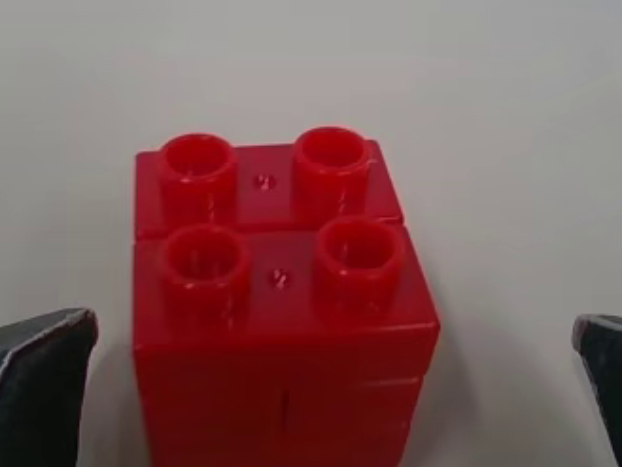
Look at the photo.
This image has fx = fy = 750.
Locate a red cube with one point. (282, 348)
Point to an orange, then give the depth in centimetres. Orange not found.
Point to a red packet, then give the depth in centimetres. Not in frame.
